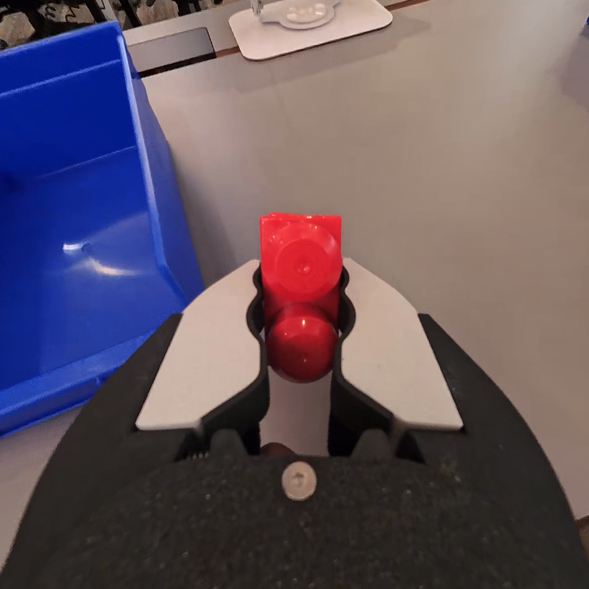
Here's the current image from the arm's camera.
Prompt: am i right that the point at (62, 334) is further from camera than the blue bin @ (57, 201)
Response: no

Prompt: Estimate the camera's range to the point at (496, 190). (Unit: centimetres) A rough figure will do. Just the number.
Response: 24

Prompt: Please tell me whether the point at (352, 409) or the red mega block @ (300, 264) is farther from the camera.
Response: red mega block @ (300, 264)

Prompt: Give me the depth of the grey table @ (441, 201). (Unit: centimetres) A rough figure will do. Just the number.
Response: 24

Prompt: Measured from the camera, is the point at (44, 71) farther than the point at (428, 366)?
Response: yes

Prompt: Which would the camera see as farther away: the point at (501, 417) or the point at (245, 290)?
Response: point at (245, 290)

